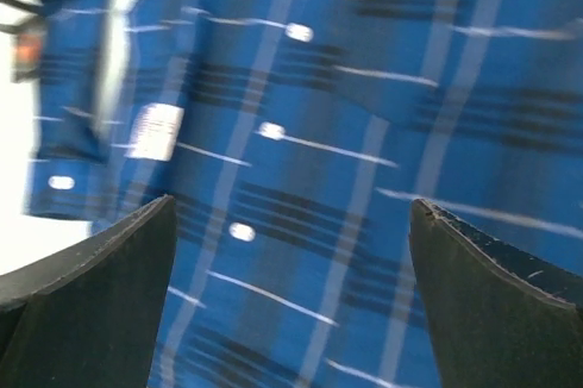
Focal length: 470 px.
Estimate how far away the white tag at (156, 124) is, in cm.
40.4
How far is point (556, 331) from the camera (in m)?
0.07
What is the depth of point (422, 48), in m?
0.34
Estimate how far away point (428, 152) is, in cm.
30.0
